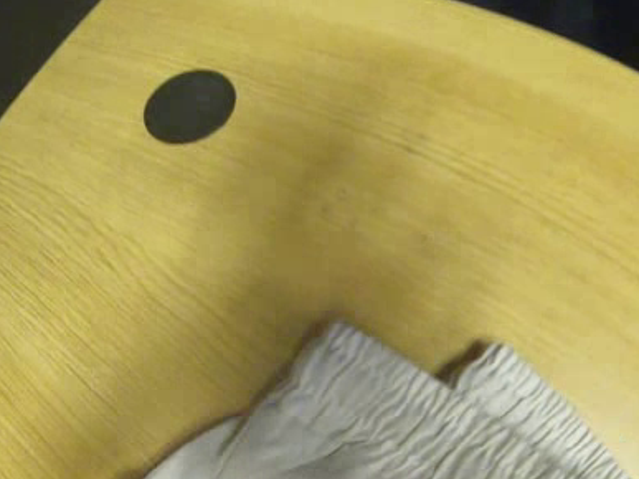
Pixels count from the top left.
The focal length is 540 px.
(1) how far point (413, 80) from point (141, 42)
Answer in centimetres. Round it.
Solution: Estimated: 19 cm.
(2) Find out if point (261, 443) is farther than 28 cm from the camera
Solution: No
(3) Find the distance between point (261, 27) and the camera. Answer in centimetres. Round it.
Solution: Around 32 cm.
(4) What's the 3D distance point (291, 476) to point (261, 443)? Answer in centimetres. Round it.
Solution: They're about 2 cm apart.
